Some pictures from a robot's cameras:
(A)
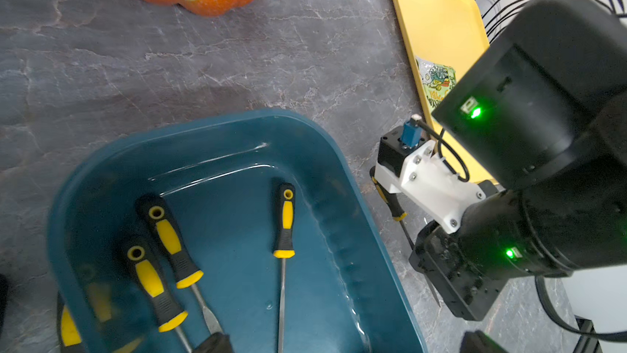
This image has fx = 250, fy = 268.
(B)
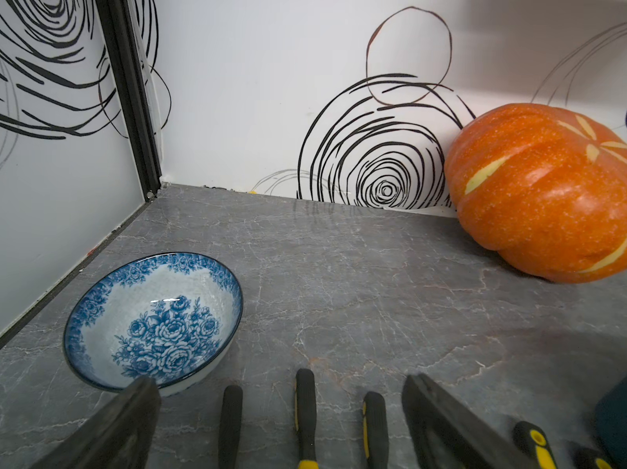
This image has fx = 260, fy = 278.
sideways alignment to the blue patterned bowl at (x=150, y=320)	11.2cm to the left.
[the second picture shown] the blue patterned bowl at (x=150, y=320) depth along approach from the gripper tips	11.0cm.
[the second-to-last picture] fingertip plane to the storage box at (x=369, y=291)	9.7cm.
